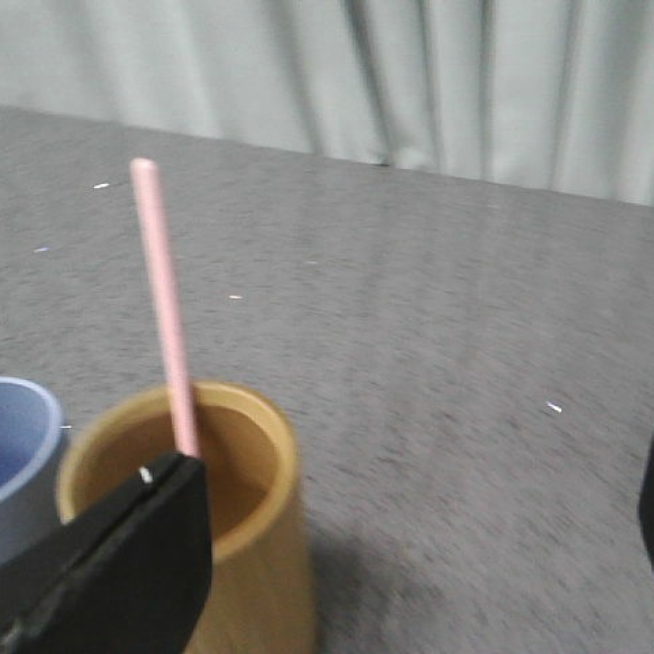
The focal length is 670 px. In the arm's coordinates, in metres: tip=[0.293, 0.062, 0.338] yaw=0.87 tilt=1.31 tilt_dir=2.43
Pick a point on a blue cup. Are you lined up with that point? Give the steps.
Blue cup: pixel (19, 418)
Spot straight below the gripper: below the picture
Gap right in the picture ~ -0.184 m
Gap up in the picture ~ 0.150 m
Picture right, in the arm's axes = (cos(yaw), sin(yaw)) = (cos(0.87), sin(0.87)) = (0.645, 0.764)
Picture up, in the arm's axes = (-sin(yaw), cos(yaw)) = (-0.764, 0.645)
Move = gap right * picture right + gap up * picture up = -0.184 * (0.645, 0.764) + 0.150 * (-0.764, 0.645) = (-0.233, -0.044) m
Goal = tip + move = (0.293, 0.062) + (-0.233, -0.044) = (0.060, 0.018) m
Length of the move = sqrt((-0.233)**2 + (-0.044)**2) = 0.237 m
Lined up (within 0.02 m)? 0.237 >= 0.02, so no
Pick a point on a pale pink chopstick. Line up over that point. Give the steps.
Pale pink chopstick: pixel (143, 169)
Spot straight below the gripper: below the picture
Gap right in the picture ~ -0.098 m
Gap up in the picture ~ 0.153 m
Picture right, in the arm's axes = (cos(yaw), sin(yaw)) = (cos(0.87), sin(0.87)) = (0.645, 0.764)
Picture up, in the arm's axes = (-sin(yaw), cos(yaw)) = (-0.764, 0.645)
Move = gap right * picture right + gap up * picture up = -0.098 * (0.645, 0.764) + 0.153 * (-0.764, 0.645) = (-0.180, 0.024) m
Goal = tip + move = (0.293, 0.062) + (-0.180, 0.024) = (0.113, 0.086) m
Length of the move = sqrt((-0.180)**2 + 0.024**2) = 0.182 m
Lined up to begin with (within 0.02 m)? 0.182 >= 0.02, so no
